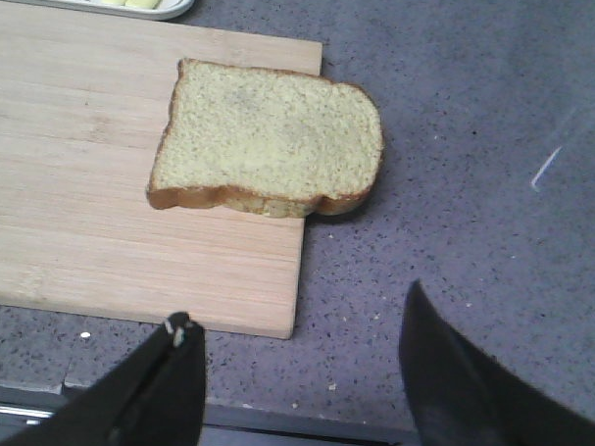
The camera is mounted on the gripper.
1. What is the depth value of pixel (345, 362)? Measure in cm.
27 cm.
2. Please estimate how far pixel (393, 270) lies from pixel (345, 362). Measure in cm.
7 cm.
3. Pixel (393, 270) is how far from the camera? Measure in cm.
30 cm.
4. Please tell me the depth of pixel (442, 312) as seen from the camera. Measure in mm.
289 mm.
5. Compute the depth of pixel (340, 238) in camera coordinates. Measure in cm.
31 cm.
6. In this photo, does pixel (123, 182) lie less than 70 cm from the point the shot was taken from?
Yep.
